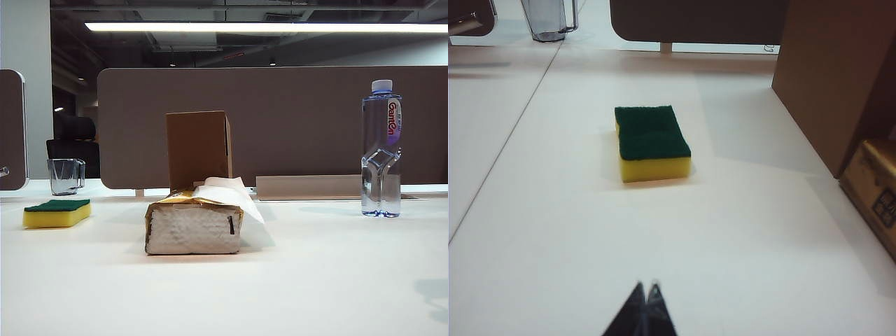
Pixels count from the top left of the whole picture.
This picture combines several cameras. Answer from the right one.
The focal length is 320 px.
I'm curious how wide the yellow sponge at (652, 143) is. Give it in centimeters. 6.7 centimeters.
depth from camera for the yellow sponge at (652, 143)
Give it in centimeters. 32.1 centimeters.
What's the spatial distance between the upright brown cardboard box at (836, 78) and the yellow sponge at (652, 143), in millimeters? 203 millimeters.
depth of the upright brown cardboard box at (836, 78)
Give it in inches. 13.0 inches.
